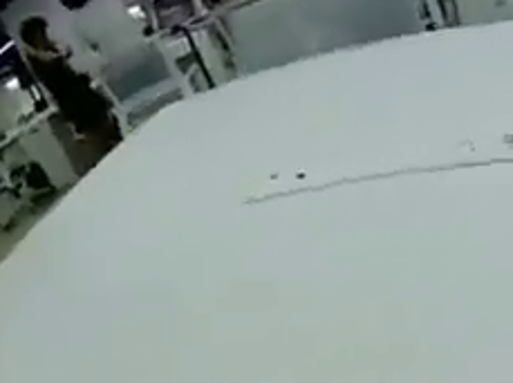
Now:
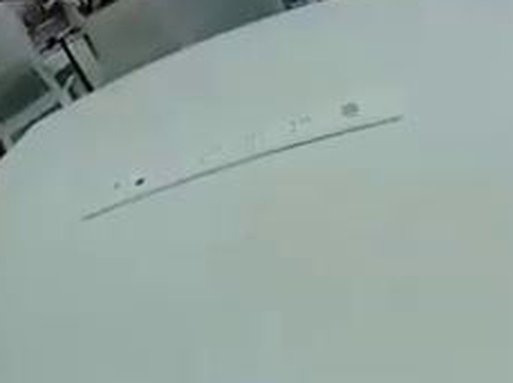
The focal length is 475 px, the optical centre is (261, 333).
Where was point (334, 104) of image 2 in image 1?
[474, 134]
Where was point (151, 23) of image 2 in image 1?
[278, 25]
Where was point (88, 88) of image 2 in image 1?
[210, 82]
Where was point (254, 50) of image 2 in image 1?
[396, 67]
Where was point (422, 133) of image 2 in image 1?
out of view
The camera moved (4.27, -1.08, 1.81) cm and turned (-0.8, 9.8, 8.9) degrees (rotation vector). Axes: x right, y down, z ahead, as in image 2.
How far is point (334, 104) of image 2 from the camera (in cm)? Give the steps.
Match in image 1: (474, 134)
Lens distortion: too large to triangulate
Depth ≈ 37.7 cm
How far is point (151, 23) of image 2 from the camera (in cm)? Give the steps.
Match in image 1: (278, 25)
Lens distortion: too large to triangulate
Depth ≈ 88.0 cm
